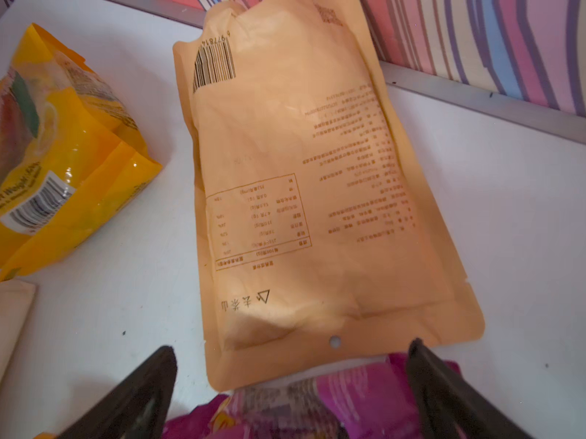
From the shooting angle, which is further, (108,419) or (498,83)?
(498,83)

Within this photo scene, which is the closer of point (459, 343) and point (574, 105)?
point (459, 343)

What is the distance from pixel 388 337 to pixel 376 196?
8.5cm

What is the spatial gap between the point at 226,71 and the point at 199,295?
161mm

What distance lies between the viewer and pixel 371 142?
167 mm

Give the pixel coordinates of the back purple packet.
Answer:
[331,399]

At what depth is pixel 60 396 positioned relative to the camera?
186 millimetres

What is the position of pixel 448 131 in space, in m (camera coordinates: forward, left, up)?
(0.190, -0.118, 0.063)

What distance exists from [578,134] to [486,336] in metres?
0.15

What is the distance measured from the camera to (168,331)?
186 millimetres

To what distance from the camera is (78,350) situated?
0.634 ft

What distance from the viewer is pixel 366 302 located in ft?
0.52

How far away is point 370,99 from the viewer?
0.558ft

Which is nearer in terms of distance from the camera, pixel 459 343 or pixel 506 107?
pixel 459 343

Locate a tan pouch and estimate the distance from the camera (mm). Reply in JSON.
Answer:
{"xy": [300, 182], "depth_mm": 173}

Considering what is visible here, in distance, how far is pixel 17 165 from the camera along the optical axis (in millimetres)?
173

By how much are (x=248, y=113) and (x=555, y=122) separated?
0.745ft

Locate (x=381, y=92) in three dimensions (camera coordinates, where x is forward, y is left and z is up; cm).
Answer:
(17.3, -6.2, 8.3)

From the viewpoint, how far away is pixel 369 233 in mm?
160
